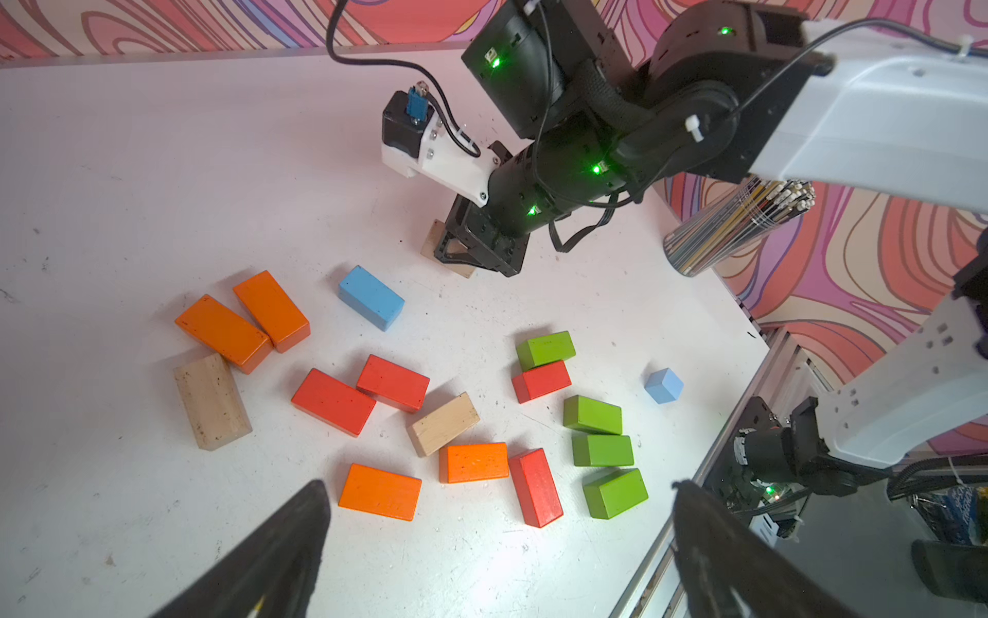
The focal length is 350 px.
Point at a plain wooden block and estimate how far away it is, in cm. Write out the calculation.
Pixel: (204, 378)
Edge pixels: (197, 361), (227, 443)
Span in the image = sqrt((227 - 197)**2 + (443 - 361)**2) = 87 px
Actual span ~ 6.2 cm
Distance = focal length * actual span / span in the image = 350 * 6.2 / 87 = 24.9 cm
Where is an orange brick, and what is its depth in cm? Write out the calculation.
Pixel: (259, 292)
Edge pixels: (250, 278), (297, 342)
Span in the image = sqrt((297 - 250)**2 + (342 - 278)**2) = 79 px
Actual span ~ 6.5 cm
Distance = focal length * actual span / span in the image = 350 * 6.5 / 79 = 28.8 cm
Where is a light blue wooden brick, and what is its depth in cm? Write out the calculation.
Pixel: (372, 299)
Edge pixels: (344, 278), (396, 318)
Span in the image = sqrt((396 - 344)**2 + (318 - 278)**2) = 66 px
Actual span ~ 6.1 cm
Distance = focal length * actual span / span in the image = 350 * 6.1 / 66 = 32.3 cm
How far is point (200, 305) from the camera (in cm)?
27.4
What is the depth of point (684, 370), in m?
0.51
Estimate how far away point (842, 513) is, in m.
0.53
